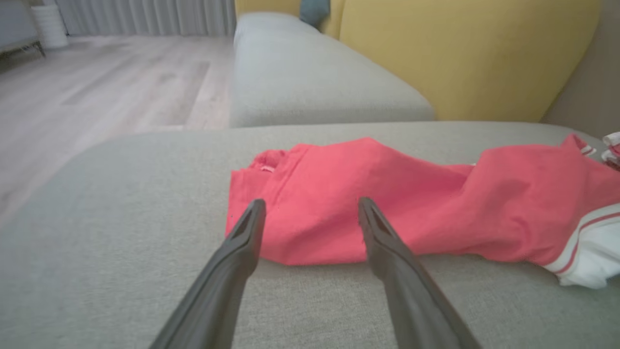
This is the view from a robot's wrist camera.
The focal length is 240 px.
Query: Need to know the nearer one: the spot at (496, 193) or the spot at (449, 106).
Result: The spot at (496, 193).
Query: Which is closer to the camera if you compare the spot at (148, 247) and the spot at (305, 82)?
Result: The spot at (148, 247).
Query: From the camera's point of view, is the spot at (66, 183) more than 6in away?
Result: Yes.
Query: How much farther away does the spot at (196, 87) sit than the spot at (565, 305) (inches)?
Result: About 53.0in.
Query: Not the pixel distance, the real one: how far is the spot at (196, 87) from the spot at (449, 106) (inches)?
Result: About 58.8in.
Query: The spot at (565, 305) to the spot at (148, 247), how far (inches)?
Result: About 14.3in.
